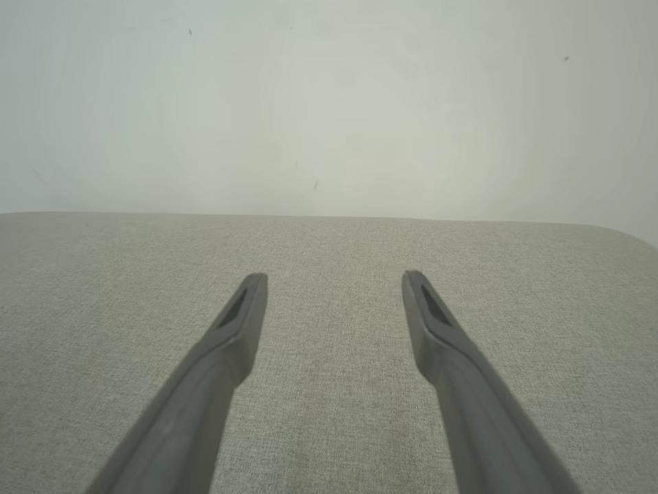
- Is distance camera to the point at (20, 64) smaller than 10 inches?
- No.
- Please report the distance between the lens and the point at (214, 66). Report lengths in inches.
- 22.8 inches.
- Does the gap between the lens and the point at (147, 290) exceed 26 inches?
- No.
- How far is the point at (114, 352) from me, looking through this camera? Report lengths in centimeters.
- 24.4 centimeters.
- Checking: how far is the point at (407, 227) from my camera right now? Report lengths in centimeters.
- 42.3 centimeters.
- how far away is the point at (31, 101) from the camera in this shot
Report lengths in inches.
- 25.9 inches.
